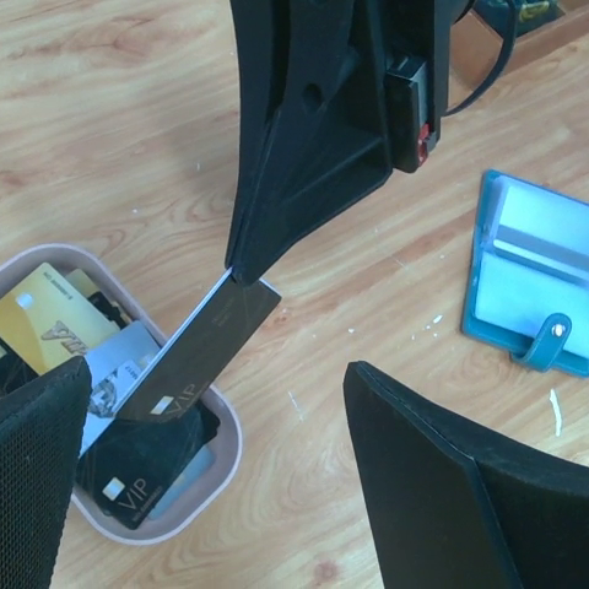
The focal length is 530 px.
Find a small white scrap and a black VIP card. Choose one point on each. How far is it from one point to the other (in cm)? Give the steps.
Small white scrap: pixel (554, 399), depth ≈ 39.0 cm
Black VIP card: pixel (206, 342), depth ≈ 23.8 cm
Difference in the image plane ≈ 26.0 cm
Depth difference = 39.0 - 23.8 = 15.2 cm
Straight-line distance = √(difference in the image plane² + depth difference²) = √(26.0² + 15.2²) = 30.1 cm
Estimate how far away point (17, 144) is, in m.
0.411
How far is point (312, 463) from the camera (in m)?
0.352
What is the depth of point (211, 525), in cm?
33.0
